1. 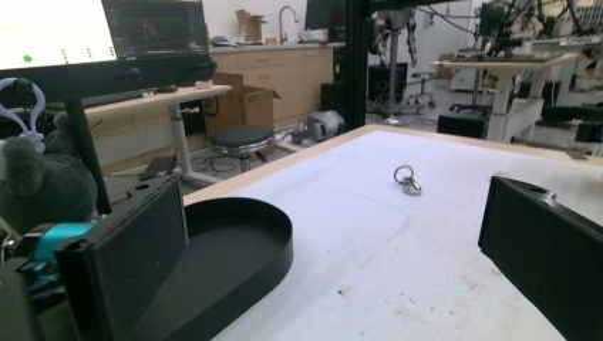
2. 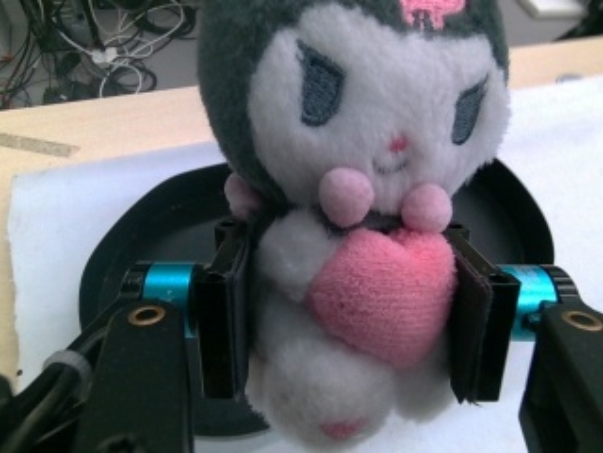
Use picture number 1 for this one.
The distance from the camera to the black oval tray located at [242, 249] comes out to 329mm.
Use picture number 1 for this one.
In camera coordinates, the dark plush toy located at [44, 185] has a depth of 208mm.
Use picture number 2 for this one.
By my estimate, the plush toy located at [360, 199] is 60mm from the camera.
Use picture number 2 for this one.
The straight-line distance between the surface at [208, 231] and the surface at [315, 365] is 208mm.
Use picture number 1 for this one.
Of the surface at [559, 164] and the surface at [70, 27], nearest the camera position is the surface at [559, 164].
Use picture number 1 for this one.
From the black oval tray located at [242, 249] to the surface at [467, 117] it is 2304mm.
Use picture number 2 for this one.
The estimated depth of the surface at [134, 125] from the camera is 326mm.
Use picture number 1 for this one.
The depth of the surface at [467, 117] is 2202mm.
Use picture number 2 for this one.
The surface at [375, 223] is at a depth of 67mm.
